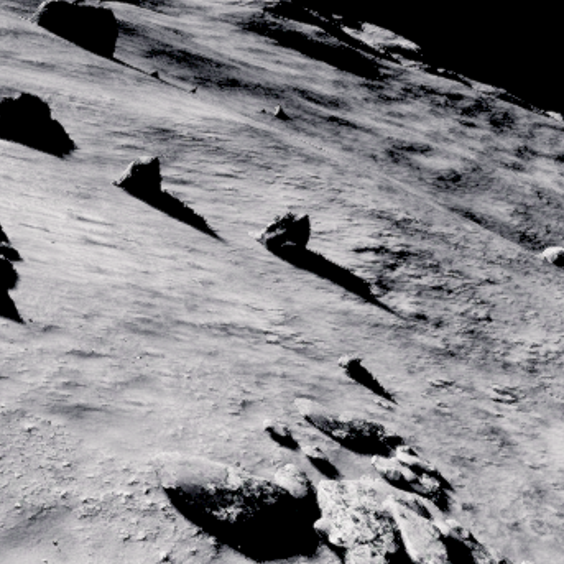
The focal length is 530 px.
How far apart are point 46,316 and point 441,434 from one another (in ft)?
34.0

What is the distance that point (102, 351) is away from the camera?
10304 millimetres

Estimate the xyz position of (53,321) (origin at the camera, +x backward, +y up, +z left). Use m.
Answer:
(-10.67, -0.83, 4.64)

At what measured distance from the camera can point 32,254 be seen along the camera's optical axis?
47.8 feet

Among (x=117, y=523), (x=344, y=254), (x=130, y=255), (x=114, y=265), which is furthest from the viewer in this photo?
(x=344, y=254)

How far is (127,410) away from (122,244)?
11806 millimetres

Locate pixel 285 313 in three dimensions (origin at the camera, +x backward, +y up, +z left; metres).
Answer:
(-19.17, -1.19, -0.12)

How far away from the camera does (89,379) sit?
904 cm

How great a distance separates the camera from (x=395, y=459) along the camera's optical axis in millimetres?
10736

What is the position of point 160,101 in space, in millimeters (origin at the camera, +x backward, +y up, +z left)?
(-59601, 19999, 13568)

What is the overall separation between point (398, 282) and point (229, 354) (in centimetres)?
1920

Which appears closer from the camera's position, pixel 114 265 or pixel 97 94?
pixel 114 265

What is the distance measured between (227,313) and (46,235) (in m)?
6.30

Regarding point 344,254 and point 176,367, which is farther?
point 344,254

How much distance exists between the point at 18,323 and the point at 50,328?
569mm

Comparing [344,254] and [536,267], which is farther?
[536,267]

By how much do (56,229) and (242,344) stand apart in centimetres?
848

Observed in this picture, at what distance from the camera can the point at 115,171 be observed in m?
32.3

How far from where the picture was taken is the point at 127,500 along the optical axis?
6.51 metres

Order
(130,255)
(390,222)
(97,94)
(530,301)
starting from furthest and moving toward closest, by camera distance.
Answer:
(97,94) > (390,222) > (530,301) > (130,255)

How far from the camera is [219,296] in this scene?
1772 centimetres

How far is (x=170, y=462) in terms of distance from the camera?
23.5ft

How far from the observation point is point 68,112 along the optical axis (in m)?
43.4
